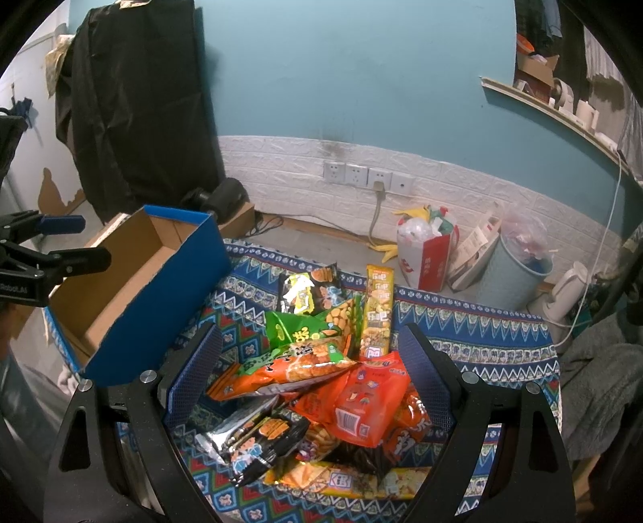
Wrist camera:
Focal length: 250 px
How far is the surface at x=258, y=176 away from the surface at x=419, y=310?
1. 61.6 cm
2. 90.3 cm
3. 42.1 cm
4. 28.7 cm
2
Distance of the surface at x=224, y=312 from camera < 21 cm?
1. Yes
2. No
2
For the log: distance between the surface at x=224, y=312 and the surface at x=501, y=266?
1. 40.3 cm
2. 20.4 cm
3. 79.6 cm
3
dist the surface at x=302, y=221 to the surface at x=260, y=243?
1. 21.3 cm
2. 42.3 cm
1
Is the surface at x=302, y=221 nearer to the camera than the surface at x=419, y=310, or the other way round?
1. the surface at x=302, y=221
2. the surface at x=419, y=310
2
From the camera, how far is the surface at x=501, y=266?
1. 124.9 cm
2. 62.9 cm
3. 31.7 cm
2
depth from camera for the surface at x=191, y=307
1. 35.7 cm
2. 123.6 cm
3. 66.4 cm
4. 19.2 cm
1
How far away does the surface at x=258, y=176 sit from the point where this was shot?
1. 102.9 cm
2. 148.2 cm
1
